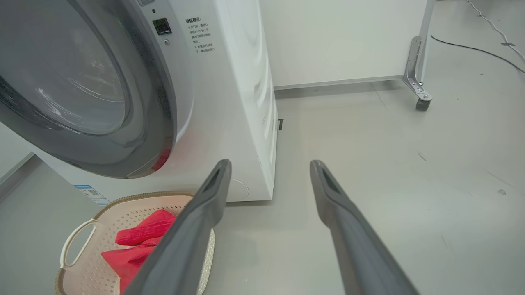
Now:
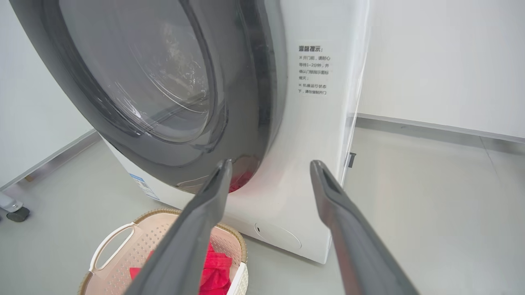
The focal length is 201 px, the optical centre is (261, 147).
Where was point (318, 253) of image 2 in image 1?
[264, 193]
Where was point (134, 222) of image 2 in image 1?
[93, 218]
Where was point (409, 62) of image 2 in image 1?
[303, 35]
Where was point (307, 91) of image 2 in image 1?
[201, 50]
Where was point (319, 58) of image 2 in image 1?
[201, 25]
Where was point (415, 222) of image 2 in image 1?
[333, 152]
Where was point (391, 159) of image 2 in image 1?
[310, 115]
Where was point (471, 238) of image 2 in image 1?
[372, 151]
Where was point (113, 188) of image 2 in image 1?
[60, 212]
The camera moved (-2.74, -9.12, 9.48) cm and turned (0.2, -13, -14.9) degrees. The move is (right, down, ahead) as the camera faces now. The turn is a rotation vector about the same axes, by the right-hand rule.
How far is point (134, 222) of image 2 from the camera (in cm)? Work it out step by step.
In image 1: (93, 218)
Lens distortion: small
Corrected for the turn = (93, 218) rotated by (-0.2, 13, 14.9) degrees = (149, 175)
Parallax in y = 175 - 222 = -47 px
Pixels from centre = 175 - 147 = 28 px
Depth = (focal length · move down - pixels from centre · move ahead) / parallax = (201 · (-9.12) - 28 · 9.48) / (-47) = (-1833.12 - 265.44) / (-47) = -2098.56 / (-47) = 44.7 cm
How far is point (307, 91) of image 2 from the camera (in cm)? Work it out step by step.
In image 1: (201, 50)
Lens distortion: small
Corrected for the turn = (201, 50) rotated by (-0.2, 13, 14.9) degrees = (274, 47)
Parallax in y = 47 - 91 = -44 px
Pixels from centre = 47 - 147 = -100 px
Depth = (focal length · move down - pixels from centre · move ahead) / parallax = (201 · (-9.12) - (-100) · 9.48) / (-44) = (-1833.12 - (-948)) / (-44) = -885.12 / (-44) = 20.1 cm
